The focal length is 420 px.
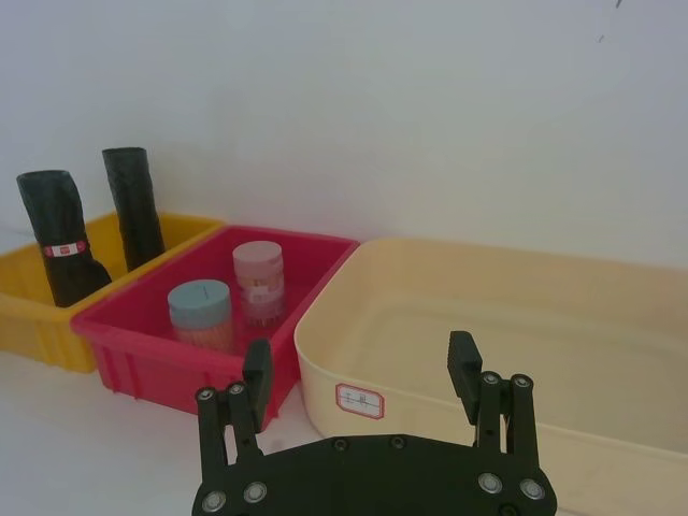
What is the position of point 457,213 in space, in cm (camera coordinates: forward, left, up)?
(44.6, -11.8, 4.7)

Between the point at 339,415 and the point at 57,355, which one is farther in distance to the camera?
the point at 57,355

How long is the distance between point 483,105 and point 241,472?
38.3 cm

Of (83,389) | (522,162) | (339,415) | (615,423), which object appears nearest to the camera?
(339,415)

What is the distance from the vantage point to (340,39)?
41.2 cm

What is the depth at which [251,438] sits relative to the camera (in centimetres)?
13.1

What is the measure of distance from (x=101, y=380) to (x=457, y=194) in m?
0.374

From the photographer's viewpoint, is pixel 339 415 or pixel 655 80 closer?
pixel 339 415

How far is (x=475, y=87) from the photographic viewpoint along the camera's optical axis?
392mm

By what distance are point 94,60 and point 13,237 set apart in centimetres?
34.0

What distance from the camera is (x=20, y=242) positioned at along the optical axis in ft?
2.121

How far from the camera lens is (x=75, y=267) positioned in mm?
407

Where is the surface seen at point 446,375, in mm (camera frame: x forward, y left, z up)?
(375, -89, -104)

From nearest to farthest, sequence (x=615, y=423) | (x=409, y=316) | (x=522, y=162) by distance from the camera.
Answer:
1. (x=615, y=423)
2. (x=522, y=162)
3. (x=409, y=316)

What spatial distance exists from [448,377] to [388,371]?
0.053 meters

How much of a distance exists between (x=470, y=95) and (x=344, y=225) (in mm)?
192

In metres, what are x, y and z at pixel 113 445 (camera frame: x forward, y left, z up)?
(0.310, 0.172, -0.139)

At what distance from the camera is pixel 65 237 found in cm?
39.4

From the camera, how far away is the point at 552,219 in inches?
16.43

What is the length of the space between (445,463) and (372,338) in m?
0.311

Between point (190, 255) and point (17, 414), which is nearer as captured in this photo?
point (17, 414)

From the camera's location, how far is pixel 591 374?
0.368 meters

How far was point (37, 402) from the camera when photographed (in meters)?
0.345
